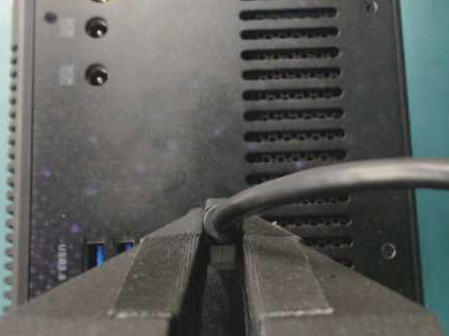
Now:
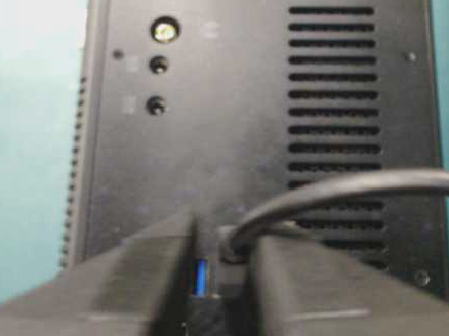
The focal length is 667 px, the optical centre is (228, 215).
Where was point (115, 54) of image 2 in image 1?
[47, 17]
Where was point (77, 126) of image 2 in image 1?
[12, 101]
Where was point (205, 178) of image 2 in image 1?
[155, 155]
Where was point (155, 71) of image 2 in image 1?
[93, 34]
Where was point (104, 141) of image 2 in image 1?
[41, 119]
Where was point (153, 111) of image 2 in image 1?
[94, 80]
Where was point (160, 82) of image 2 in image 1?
[100, 47]
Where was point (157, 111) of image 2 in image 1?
[98, 80]
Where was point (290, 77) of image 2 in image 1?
[242, 35]
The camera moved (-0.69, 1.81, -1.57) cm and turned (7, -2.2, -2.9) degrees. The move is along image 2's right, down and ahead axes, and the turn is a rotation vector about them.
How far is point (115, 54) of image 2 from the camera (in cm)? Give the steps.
Match in image 1: (47, 17)
Lens distortion: small
Without the rotation = (47, 17) rotated by (-7, 2.2, 2.9) degrees = (87, 97)
Parallax in y = 97 - 54 = 43 px
Pixels from centre = 97 - 215 = -118 px
Depth = (focal length * move down - pixels from centre * move ahead) / parallax = (667 * 1.81 - (-118) * (-1.57)) / 43 = (1207.27 - 185.26) / 43 = 1022.01 / 43 = 23.8 cm
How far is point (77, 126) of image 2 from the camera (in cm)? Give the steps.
Match in image 1: (12, 101)
Lens distortion: small
Without the rotation = (12, 101) rotated by (-7, 2.2, 2.9) degrees = (47, 175)
Parallax in y = 175 - 126 = 49 px
Pixels from centre = 175 - 215 = -40 px
Depth = (focal length * move down - pixels from centre * move ahead) / parallax = (667 * 1.81 - (-40) * (-1.57)) / 49 = (1207.27 - 62.8) / 49 = 1144.47 / 49 = 23.4 cm
